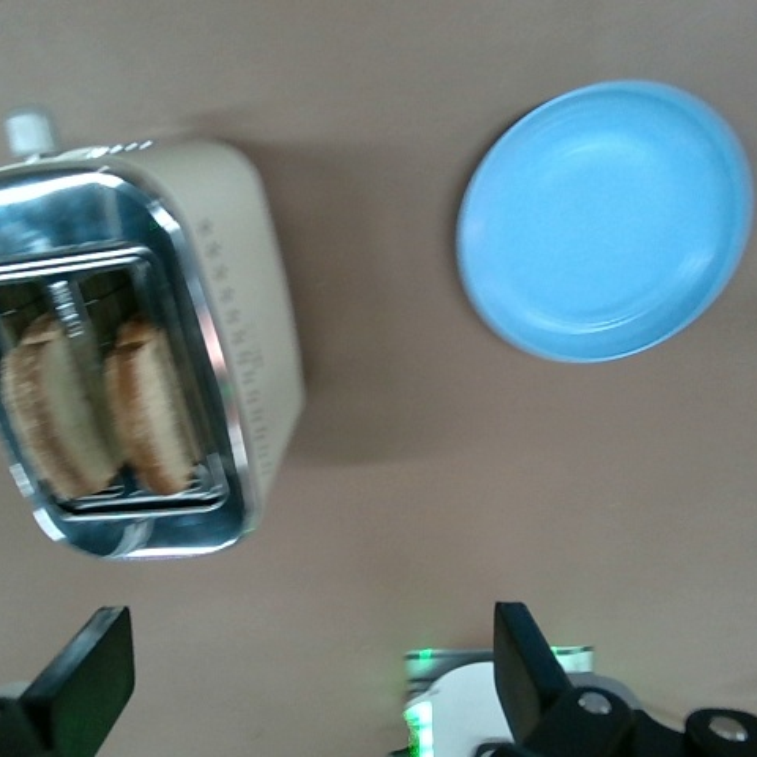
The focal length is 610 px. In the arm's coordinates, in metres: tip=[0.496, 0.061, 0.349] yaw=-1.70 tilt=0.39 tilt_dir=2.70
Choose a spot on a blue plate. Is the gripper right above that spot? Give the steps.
Blue plate: at (607, 213)
Where the gripper would land: (395, 263)
Error right in the image ≈ 0.156 m
Error up in the image ≈ 0.039 m
Image right, in the arm's axes = (cos(yaw), sin(yaw)) = (cos(-1.70), sin(-1.70)) = (-0.129, -0.992)
Image up, in the arm's axes = (-sin(yaw), cos(yaw)) = (0.992, -0.129)
Move = error right × image right + error up × image up = 0.156 × (-0.129, -0.992) + 0.039 × (0.992, -0.129) = (0.019, -0.160) m
Target = tip + move = (0.496, 0.061) + (0.019, -0.160) = (0.515, -0.099) m
Distance to move = √(0.019² + (-0.160)²) = 0.161 m
Lined up (within 0.02 m)? 0.161 ≥ 0.02, so no
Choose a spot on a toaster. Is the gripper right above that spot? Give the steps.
Toaster: at (89, 240)
Where the gripper would land: (395, 263)
Error right in the image ≈ -0.145 m
Error up in the image ≈ 0.061 m
Image right, in the arm's axes = (cos(yaw), sin(yaw)) = (cos(-1.70), sin(-1.70)) = (-0.129, -0.992)
Image up, in the arm's axes = (-sin(yaw), cos(yaw)) = (0.992, -0.129)
Move = error right × image right + error up × image up = -0.145 × (-0.129, -0.992) + 0.061 × (0.992, -0.129) = (0.079, 0.136) m
Target = tip + move = (0.496, 0.061) + (0.079, 0.136) = (0.575, 0.197) m
Distance to move = √(0.079² + 0.136²) = 0.157 m
Lined up (within 0.02 m)? 0.157 ≥ 0.02, so no
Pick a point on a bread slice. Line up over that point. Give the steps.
Bread slice: at (152, 418)
Where the gripper would land: (395, 263)
Error right in the image ≈ -0.115 m
Error up in the image ≈ -0.027 m
Image right, in the arm's axes = (cos(yaw), sin(yaw)) = (cos(-1.70), sin(-1.70)) = (-0.129, -0.992)
Image up, in the arm's axes = (-sin(yaw), cos(yaw)) = (0.992, -0.129)
Move = error right × image right + error up × image up = -0.115 × (-0.129, -0.992) + (-0.027) × (0.992, -0.129) = (-0.012, 0.118) m
Target = tip + move = (0.496, 0.061) + (-0.012, 0.118) = (0.484, 0.179) m
Distance to move = √((-0.012)² + 0.118²) = 0.119 m
Lined up before moving (within 0.02 m)? 0.119 ≥ 0.02, so no
